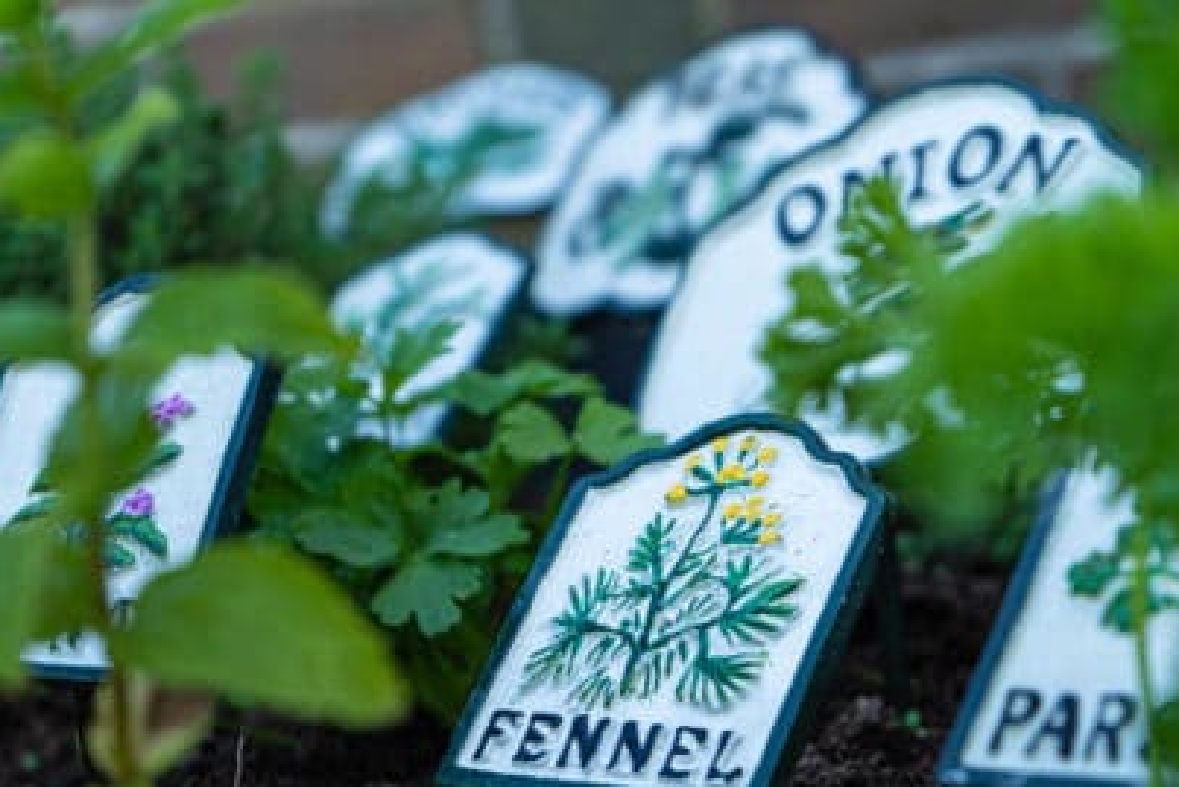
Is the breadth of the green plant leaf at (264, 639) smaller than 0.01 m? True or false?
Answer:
False.
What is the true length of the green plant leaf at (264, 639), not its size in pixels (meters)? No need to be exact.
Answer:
0.05
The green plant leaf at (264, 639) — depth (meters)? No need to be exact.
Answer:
0.56
